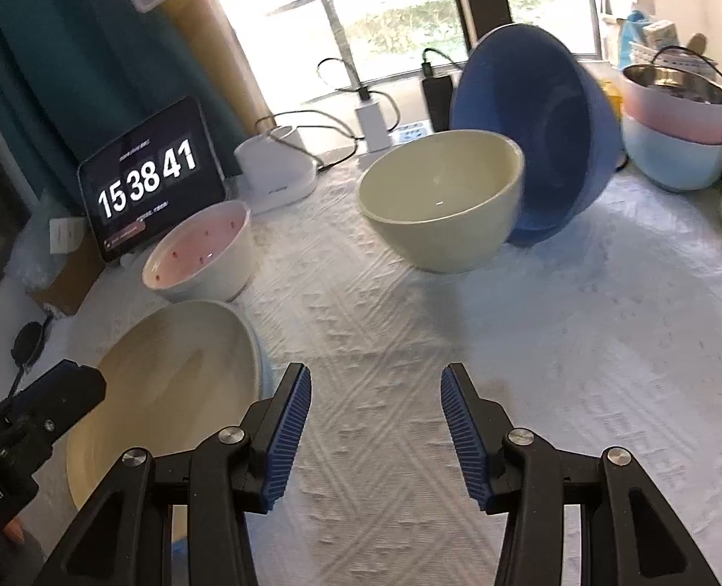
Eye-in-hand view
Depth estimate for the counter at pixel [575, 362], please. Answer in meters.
Approximately 0.162 meters.

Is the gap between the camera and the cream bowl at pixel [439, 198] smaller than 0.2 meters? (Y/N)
N.

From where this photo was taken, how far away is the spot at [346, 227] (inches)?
Approximately 12.7 inches.

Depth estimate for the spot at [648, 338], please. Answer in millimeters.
Approximately 149 millimeters.

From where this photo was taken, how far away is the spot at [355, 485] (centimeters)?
Approximately 16.0 centimeters.

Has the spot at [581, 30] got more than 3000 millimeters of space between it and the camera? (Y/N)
N.

